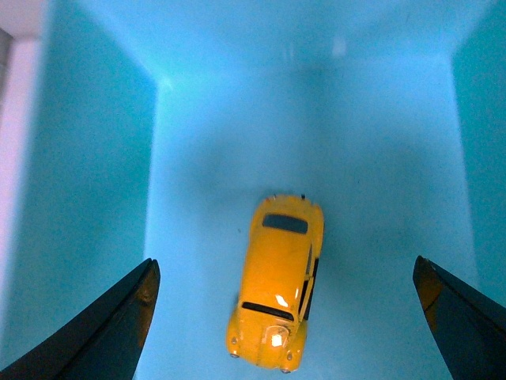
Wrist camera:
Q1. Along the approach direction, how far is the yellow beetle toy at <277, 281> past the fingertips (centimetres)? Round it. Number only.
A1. 5

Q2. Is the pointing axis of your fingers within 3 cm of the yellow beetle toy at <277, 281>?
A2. no

